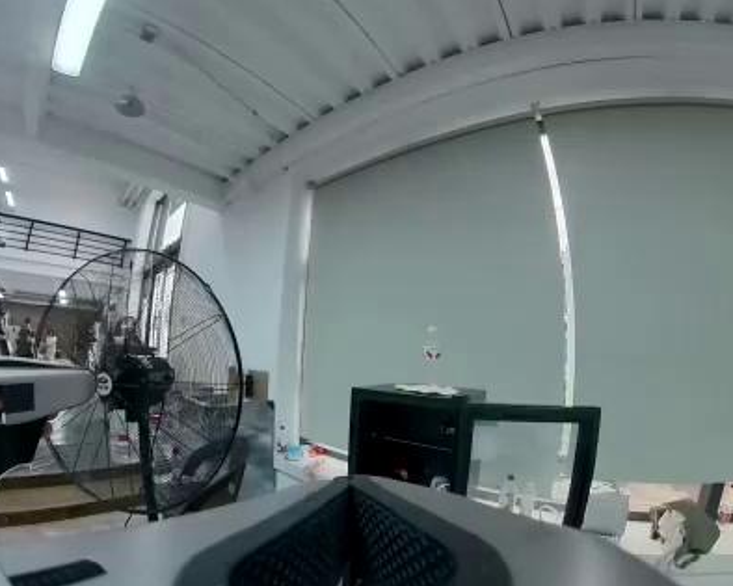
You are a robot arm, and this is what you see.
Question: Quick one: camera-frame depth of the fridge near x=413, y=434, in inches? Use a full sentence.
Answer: The depth of the fridge near x=413, y=434 is 32.8 inches.

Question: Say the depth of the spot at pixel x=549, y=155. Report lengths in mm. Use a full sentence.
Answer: The spot at pixel x=549, y=155 lies at roughly 1357 millimetres from the camera.

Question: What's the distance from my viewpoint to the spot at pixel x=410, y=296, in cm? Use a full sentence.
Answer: The spot at pixel x=410, y=296 is at a depth of 167.6 centimetres.

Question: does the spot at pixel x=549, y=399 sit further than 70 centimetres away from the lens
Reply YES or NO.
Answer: YES

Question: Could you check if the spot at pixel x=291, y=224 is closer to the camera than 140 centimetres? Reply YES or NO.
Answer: NO

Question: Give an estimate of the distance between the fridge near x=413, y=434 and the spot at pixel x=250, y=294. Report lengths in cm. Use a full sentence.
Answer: The Euclidean distance from the fridge near x=413, y=434 to the spot at pixel x=250, y=294 measures 193.0 centimetres.

